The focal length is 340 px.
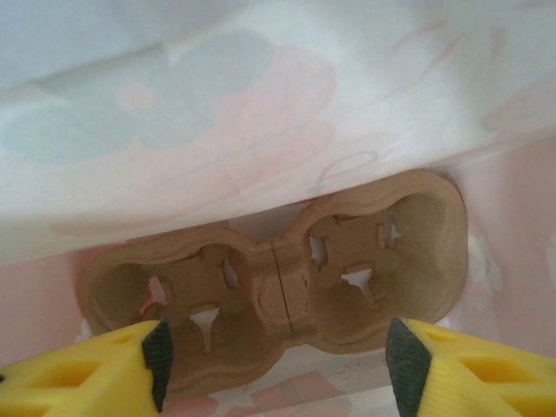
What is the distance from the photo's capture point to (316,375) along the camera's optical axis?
0.827ft

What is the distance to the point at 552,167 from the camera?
24.0cm

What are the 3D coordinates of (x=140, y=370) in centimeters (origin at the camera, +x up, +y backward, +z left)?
(-3.5, -7.5, 2.9)

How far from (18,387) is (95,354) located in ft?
0.044

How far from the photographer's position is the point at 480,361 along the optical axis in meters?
0.069

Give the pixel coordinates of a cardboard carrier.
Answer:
(278, 278)

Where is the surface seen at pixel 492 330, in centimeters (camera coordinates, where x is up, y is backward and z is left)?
(-8.9, -25.0, -16.1)

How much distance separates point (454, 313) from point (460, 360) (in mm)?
207

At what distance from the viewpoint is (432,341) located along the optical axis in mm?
74

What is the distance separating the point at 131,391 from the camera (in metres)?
0.070

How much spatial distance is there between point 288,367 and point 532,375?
211mm

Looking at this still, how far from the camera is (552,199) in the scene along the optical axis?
0.793 feet

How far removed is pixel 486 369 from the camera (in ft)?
0.229

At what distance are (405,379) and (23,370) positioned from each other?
0.082 m

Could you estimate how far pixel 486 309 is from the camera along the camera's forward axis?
0.248m
